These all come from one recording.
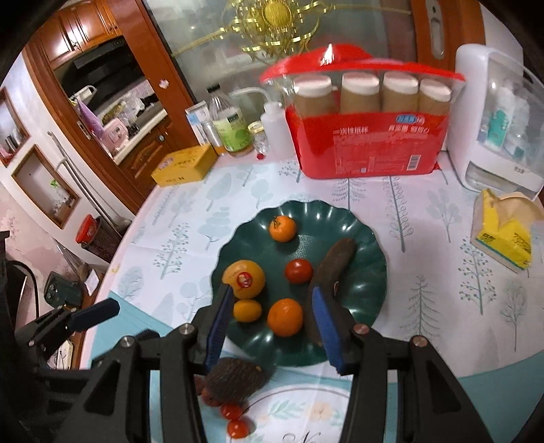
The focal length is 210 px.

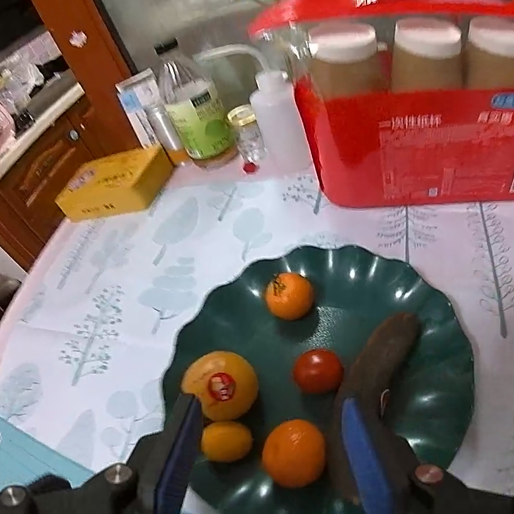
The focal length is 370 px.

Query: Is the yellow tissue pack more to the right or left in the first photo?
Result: left
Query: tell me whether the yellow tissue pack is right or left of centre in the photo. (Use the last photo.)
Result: left
